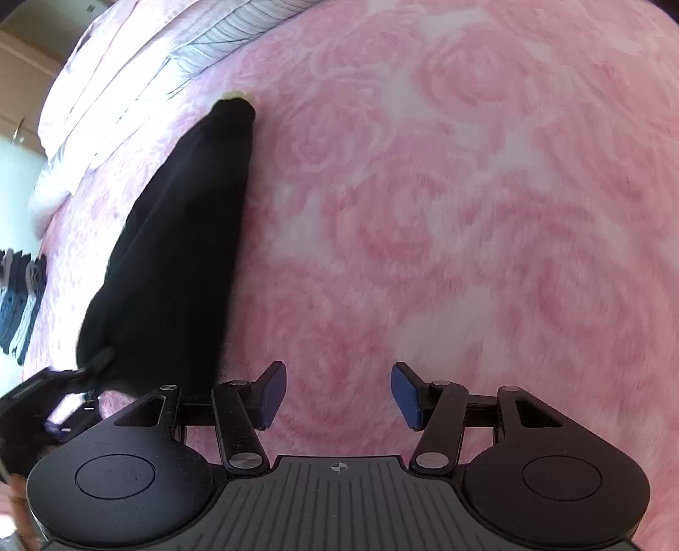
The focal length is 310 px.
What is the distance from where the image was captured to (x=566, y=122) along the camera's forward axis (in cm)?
13.5

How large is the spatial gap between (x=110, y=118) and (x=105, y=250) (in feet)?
1.439

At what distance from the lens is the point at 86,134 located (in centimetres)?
56.0

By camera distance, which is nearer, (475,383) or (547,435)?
(547,435)

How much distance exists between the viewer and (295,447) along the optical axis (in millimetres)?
178

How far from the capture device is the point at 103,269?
0.398 meters

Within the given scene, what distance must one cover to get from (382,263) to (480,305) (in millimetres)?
64

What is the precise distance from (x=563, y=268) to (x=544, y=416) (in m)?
0.093

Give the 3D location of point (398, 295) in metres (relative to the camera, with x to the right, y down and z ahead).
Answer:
(0.036, -0.002, 0.176)

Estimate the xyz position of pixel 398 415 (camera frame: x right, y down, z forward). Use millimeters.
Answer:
(34, 62, 158)

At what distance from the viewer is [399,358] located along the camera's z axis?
0.166 meters

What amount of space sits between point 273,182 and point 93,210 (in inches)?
23.70

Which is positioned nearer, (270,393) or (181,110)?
(270,393)

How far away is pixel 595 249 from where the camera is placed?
0.119m

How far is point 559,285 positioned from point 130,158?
2.308ft

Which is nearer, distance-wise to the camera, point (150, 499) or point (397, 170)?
point (150, 499)

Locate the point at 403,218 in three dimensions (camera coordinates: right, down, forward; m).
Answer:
(0.042, -0.049, 0.186)

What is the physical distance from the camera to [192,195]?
0.749 feet

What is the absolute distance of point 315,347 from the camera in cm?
19.4

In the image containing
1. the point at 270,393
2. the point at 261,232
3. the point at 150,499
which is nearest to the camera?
the point at 150,499

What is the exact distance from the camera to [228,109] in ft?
0.870

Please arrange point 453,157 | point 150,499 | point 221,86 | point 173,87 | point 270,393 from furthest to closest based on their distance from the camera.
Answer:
point 173,87, point 221,86, point 453,157, point 270,393, point 150,499

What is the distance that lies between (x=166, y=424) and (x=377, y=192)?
182 millimetres
